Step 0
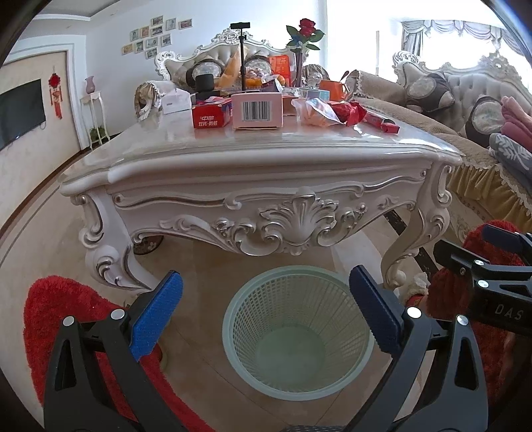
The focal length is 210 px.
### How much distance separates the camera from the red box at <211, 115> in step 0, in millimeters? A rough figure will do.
~253 millimetres

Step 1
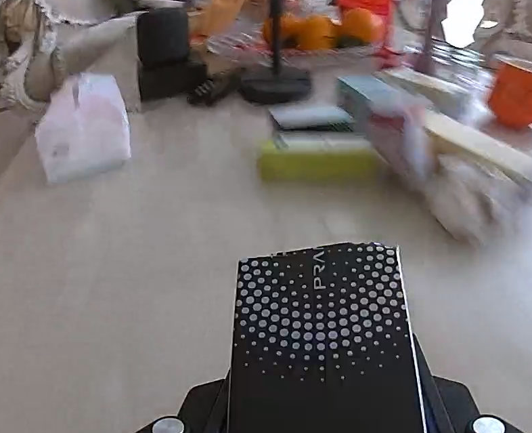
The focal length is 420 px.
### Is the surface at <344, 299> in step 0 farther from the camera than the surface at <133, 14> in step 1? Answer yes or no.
no

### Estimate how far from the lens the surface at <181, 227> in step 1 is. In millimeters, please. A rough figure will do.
~306 millimetres

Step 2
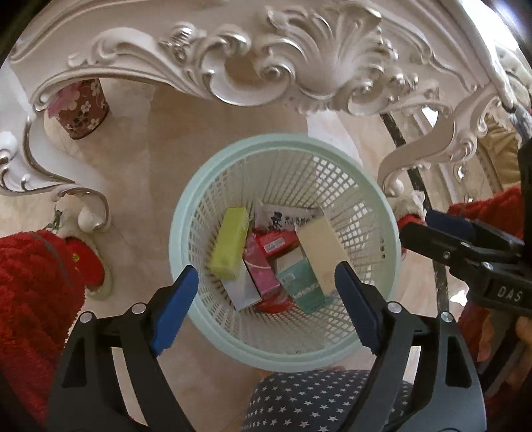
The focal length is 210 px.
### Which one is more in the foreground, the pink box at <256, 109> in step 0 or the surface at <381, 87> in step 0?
the pink box at <256, 109> in step 0

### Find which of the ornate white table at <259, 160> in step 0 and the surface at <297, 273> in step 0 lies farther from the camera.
the surface at <297, 273> in step 0

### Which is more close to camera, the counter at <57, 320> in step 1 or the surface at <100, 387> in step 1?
the surface at <100, 387> in step 1

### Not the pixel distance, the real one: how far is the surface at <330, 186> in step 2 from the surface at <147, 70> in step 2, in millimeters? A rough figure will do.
~254 millimetres

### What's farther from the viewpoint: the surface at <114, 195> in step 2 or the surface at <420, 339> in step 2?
the surface at <114, 195> in step 2

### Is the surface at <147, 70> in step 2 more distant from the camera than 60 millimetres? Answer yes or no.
yes

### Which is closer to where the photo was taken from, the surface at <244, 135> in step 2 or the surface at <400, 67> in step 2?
the surface at <400, 67> in step 2

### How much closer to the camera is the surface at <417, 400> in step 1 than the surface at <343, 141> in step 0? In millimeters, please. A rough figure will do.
150 millimetres

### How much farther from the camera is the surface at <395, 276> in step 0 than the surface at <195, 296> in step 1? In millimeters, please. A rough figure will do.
271 millimetres

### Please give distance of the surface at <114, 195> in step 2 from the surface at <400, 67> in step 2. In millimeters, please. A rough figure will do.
~555 millimetres

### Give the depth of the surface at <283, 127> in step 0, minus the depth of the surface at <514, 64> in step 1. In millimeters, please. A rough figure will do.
-178 millimetres

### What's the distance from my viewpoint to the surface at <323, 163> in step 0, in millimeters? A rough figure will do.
~246 millimetres

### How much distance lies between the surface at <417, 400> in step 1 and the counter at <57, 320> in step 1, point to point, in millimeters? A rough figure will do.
~227 millimetres

